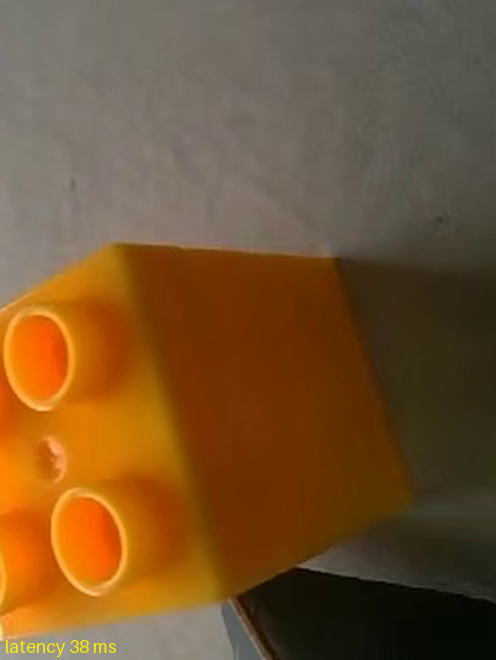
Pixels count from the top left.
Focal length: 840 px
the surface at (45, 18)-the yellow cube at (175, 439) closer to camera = The yellow cube at (175, 439)
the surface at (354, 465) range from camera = 88 mm
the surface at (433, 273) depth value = 98 mm
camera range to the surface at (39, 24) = 136 mm
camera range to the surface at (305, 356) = 89 mm
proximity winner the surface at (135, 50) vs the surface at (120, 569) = The surface at (120, 569)
